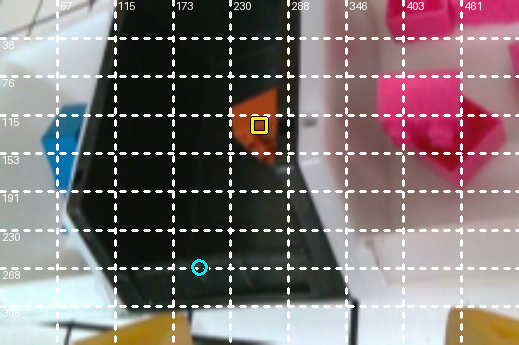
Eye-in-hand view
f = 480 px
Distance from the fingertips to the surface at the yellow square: 16 cm.
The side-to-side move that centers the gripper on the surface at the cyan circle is 5 cm left.
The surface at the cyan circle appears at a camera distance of 21 cm.
